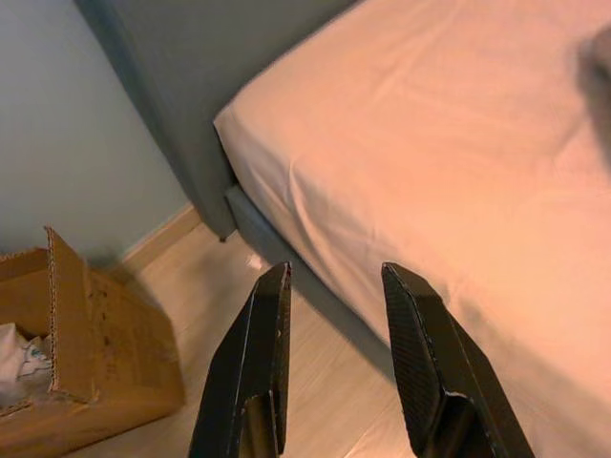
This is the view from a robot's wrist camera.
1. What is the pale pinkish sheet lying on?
The sheet is on a mattress in a grey bed frame.
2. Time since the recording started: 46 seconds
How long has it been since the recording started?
It has been 46 seconds since the recording started.
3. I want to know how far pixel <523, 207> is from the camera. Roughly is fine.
39 cm
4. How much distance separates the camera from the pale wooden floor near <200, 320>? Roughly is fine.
82 cm
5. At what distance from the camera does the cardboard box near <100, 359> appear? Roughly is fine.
50 cm
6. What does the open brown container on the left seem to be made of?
It seems to be made of cardboard.
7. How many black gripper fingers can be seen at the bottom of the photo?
There are two black gripper fingers.
